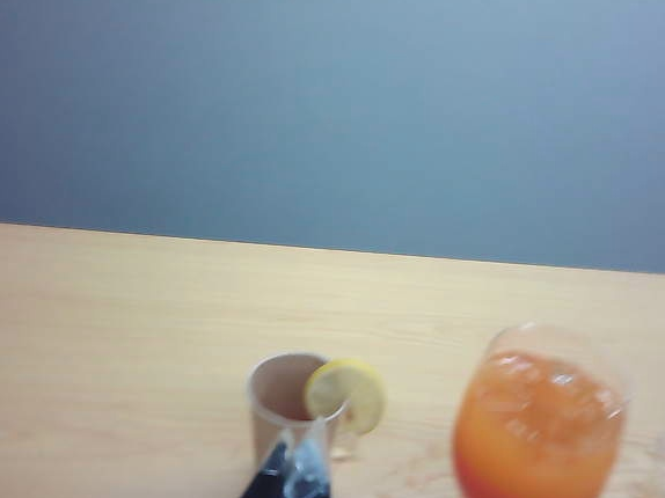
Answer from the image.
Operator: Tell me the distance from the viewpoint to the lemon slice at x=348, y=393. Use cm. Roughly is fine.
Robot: 37
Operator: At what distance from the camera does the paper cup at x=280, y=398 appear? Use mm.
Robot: 408
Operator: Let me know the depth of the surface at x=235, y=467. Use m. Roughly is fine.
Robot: 0.42
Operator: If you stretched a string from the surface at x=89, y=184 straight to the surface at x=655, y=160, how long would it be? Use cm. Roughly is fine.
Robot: 78
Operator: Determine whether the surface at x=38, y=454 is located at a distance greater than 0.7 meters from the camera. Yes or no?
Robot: No.
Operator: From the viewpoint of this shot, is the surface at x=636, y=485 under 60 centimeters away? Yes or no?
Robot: Yes.
